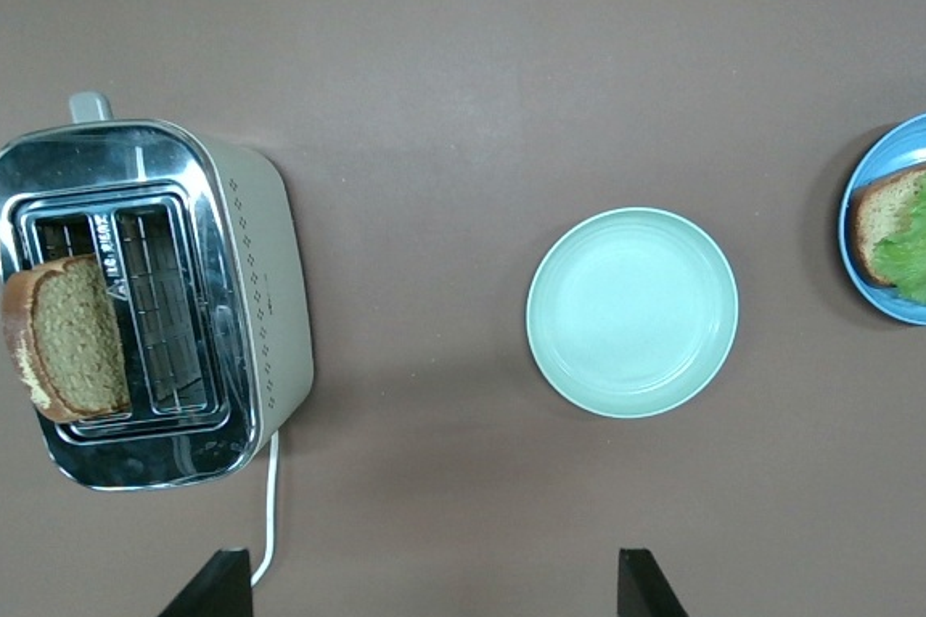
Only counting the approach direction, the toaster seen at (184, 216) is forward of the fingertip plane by 247 millimetres.
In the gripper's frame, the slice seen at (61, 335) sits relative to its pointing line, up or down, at 37 millimetres up.
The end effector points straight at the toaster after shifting 179 millimetres to the left and 113 millimetres up.
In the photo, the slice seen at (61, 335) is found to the left of the gripper.
